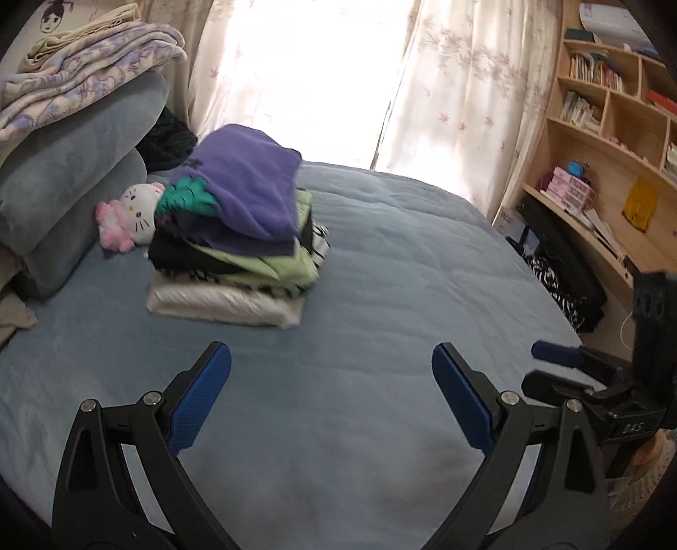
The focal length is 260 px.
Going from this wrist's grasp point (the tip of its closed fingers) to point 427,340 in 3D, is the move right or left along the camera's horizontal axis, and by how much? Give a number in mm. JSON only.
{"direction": "right", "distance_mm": 204}

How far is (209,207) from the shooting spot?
0.331 metres

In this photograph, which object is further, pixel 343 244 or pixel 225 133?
pixel 343 244

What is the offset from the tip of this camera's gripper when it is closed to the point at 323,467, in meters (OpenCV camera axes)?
(-0.016, 0.241, 0.161)

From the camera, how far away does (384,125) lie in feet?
4.703

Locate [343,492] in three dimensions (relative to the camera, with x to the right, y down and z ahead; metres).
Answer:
(0.011, 0.304, 0.264)

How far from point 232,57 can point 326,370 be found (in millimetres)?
1737

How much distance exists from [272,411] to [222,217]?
0.295 metres

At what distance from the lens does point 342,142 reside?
59.10 inches

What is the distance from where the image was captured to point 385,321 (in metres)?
0.567

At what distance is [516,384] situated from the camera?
18.51 inches

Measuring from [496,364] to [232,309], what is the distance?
0.597 metres

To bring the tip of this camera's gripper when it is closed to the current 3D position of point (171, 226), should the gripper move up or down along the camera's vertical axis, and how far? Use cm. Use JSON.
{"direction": "up", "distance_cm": 10.1}

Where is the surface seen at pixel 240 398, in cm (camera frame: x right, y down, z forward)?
(-14.4, 19.4, 34.6)

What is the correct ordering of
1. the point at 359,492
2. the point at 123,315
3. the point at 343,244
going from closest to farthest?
the point at 359,492 → the point at 123,315 → the point at 343,244

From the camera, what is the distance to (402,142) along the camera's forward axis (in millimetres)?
1491

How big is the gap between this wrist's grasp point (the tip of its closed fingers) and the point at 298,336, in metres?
0.371

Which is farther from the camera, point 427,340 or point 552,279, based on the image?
point 552,279

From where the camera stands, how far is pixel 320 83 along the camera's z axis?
1.284 m

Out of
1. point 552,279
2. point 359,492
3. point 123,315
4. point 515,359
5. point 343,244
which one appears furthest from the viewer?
point 552,279

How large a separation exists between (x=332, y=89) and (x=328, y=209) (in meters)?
0.942

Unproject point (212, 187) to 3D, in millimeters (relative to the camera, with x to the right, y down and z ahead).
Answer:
(-175, -117, 330)

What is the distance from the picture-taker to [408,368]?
18.70 inches

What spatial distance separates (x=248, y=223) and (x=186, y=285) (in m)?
0.175

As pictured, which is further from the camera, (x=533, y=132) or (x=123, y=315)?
(x=533, y=132)

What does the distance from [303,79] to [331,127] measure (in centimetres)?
36.5

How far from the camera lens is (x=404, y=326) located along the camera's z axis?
1.861ft
